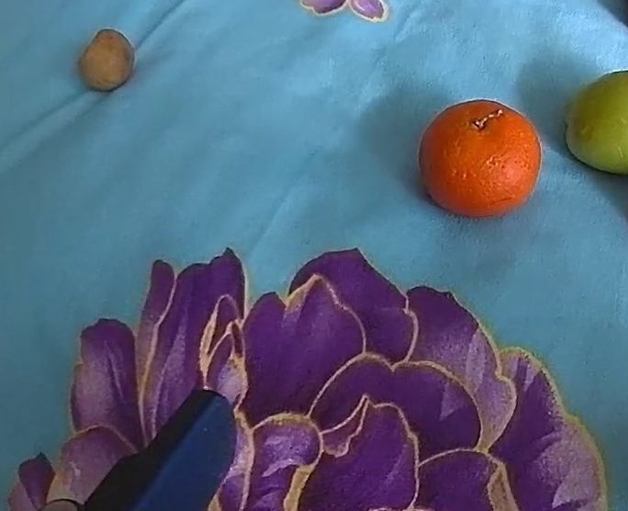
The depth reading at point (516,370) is 0.149 metres.
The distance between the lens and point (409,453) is 0.139 metres.
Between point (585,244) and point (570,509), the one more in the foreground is point (570,509).
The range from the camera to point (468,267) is 0.167 metres.
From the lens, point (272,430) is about 0.144 metres away.
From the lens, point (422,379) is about 0.149 metres away.
